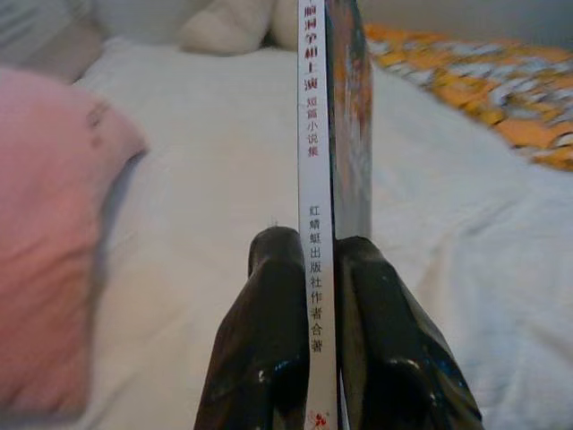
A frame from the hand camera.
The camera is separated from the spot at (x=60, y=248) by 10 in.
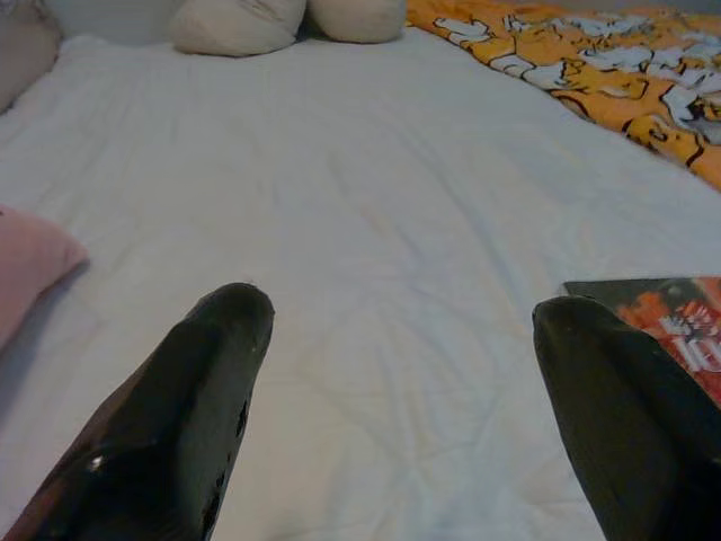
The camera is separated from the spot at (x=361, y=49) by 34 in.
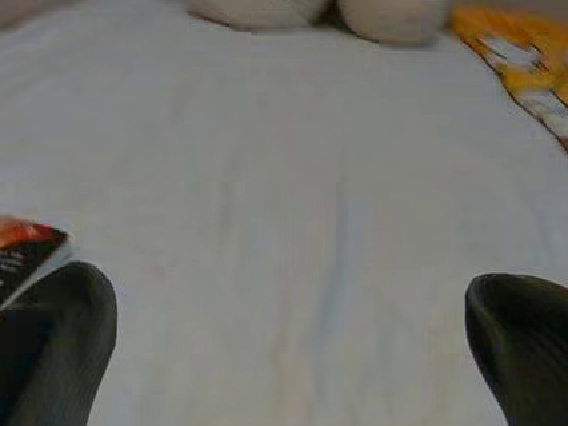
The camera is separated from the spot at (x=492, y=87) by 32 in.
